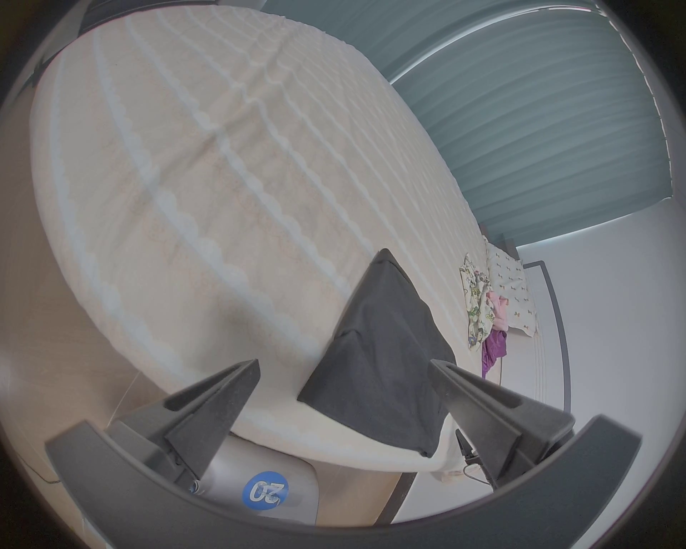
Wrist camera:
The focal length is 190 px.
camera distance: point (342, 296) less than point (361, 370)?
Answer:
no
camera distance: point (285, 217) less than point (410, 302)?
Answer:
yes
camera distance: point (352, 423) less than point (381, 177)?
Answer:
yes
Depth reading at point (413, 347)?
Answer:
It's roughly 23.2 cm from the lens.
